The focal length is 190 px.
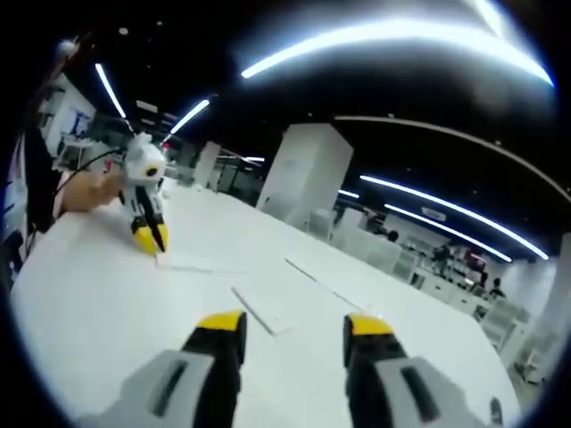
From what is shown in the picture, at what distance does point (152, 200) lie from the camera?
29.3 centimetres

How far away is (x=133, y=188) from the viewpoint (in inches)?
10.08

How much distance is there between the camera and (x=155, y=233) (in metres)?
0.287

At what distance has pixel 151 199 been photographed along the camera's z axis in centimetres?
29.2

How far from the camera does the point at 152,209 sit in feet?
0.948

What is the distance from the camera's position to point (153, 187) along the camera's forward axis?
0.298 metres

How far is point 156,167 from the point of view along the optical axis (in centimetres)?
26.3

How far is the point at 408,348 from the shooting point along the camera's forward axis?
22.0 cm
